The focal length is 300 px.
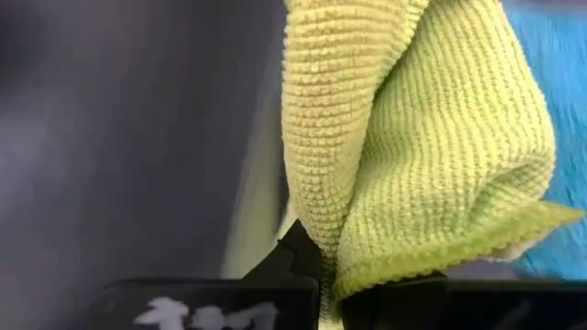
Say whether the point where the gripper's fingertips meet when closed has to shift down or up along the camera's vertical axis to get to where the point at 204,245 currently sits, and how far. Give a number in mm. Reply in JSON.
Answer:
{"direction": "down", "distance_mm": 30}

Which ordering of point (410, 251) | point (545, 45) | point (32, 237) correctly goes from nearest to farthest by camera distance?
point (410, 251)
point (545, 45)
point (32, 237)

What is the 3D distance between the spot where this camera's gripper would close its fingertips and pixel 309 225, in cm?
2.7

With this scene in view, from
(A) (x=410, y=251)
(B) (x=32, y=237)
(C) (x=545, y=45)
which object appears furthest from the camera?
(B) (x=32, y=237)

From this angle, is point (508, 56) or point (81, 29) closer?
point (508, 56)

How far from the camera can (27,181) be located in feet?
0.620

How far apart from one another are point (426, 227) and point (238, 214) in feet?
0.413

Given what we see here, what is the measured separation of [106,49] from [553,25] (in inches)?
9.66

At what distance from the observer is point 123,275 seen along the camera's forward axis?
0.629 feet

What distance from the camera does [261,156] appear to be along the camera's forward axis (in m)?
0.173

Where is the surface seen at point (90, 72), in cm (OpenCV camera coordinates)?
(-12.2, -5.6, 17.6)

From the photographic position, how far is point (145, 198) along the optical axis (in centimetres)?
18.4

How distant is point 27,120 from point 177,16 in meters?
0.116

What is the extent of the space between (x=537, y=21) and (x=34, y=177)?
12.04 inches

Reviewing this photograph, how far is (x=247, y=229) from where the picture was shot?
18.1cm

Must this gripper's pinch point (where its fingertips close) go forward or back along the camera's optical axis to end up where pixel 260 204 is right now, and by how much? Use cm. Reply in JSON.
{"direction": "forward", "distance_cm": 6.9}

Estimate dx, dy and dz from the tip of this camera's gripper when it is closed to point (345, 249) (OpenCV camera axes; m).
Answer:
(0.002, 0.003, -0.034)

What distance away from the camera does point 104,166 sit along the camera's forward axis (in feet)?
0.600

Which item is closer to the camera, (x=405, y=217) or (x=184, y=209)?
(x=405, y=217)

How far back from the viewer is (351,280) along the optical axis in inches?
2.72

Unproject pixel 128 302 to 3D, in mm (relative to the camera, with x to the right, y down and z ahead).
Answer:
(-20, 16, 36)

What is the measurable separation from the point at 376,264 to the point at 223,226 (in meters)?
0.133

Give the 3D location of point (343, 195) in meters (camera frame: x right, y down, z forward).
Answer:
(0.013, 0.008, 0.079)

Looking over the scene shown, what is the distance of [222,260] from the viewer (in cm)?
18.4

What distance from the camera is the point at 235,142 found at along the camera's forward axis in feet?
0.569

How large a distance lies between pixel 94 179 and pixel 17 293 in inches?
4.00

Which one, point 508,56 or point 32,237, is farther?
point 32,237
